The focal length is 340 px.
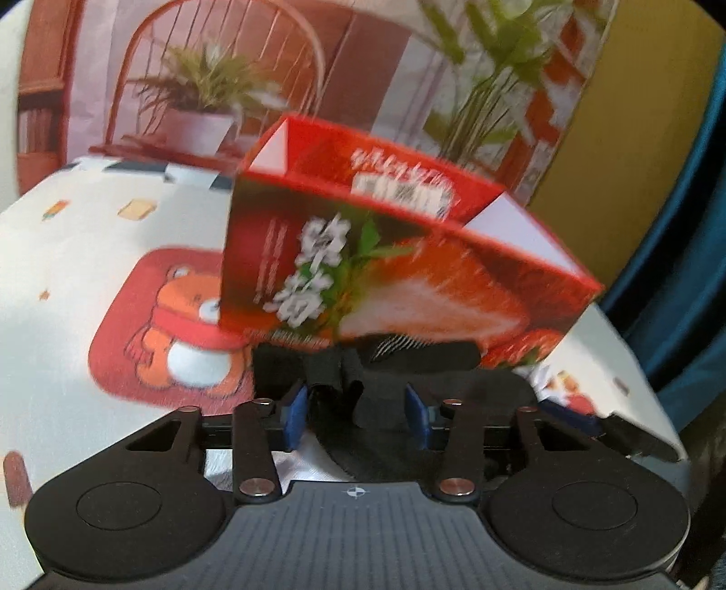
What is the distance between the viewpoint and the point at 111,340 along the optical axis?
0.20 meters

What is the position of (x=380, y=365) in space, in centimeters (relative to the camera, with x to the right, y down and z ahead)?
(1.6, 4.1, 24.1)

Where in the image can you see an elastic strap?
[386,363]

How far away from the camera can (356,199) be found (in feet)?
0.62

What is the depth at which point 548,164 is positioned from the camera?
0.64 m

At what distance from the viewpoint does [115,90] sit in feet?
1.44

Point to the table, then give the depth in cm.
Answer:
(91,253), 25.5 cm

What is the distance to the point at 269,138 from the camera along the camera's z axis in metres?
0.26

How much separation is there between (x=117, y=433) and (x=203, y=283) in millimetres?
158

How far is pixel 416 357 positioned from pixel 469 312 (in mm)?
54

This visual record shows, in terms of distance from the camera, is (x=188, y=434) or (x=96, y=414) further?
(x=96, y=414)

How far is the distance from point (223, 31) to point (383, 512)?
68.6 centimetres

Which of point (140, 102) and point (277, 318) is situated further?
point (140, 102)

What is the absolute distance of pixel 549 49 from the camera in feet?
1.51

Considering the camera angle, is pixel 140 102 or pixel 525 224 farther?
pixel 140 102

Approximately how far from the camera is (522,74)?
506mm

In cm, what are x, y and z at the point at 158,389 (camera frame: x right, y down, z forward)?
(-13.1, 5.4, 19.2)

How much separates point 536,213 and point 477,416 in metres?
0.77

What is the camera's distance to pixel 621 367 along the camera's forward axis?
1.414 ft
